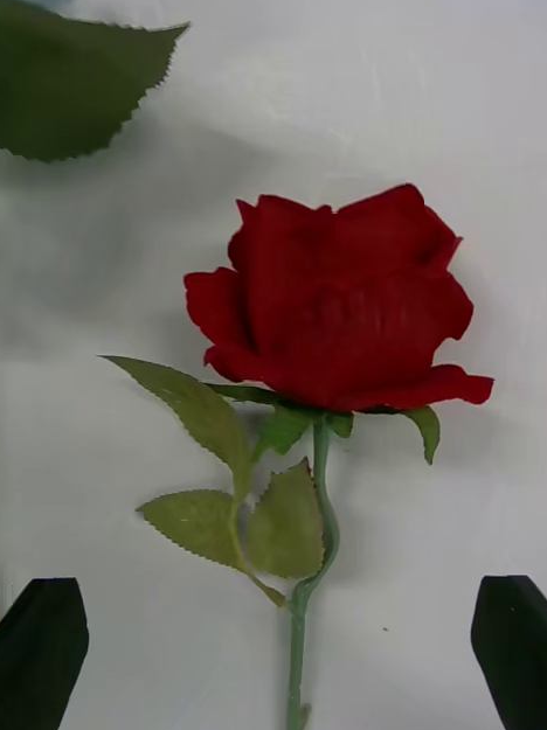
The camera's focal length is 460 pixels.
Measured from the camera, the farther of the spot at (511, 9) and the spot at (236, 33) is the spot at (236, 33).
A string stretched from the spot at (142, 306) to the spot at (511, 9) would measure 0.17 metres.
Out of the spot at (493, 474) and the spot at (126, 214), the one further from the camera is the spot at (126, 214).
Relative to the camera, the spot at (142, 306) sits at a depth of 0.19 metres.
The real-world distance between the spot at (14, 68) and the spot at (265, 131) is approximately 0.09 metres.
The spot at (265, 131) is at a depth of 0.18 metres.
The 3D distance between the spot at (126, 214) and the spot at (493, 474) comes to 0.18 metres.
From where the picture was taken, the spot at (14, 68) is about 0.15 metres away.
